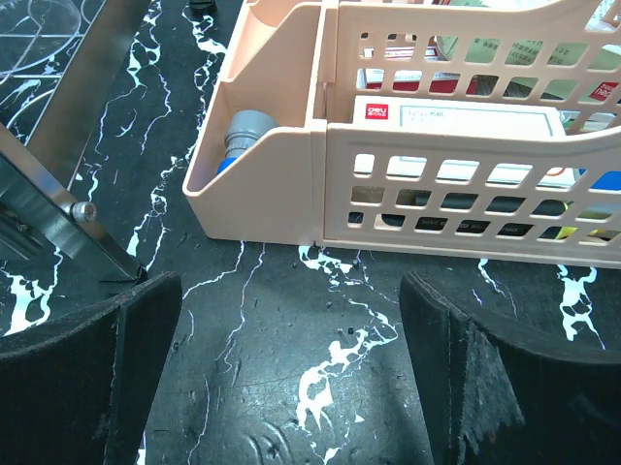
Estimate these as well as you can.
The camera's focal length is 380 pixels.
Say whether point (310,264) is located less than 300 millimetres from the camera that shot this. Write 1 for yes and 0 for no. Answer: 1
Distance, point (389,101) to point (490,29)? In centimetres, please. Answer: 5.8 centimetres
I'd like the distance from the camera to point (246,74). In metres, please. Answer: 0.214 metres
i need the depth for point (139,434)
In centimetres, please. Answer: 11.1 centimetres
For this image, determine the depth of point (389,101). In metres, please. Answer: 0.213 metres
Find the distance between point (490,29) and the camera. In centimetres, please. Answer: 18.0 centimetres
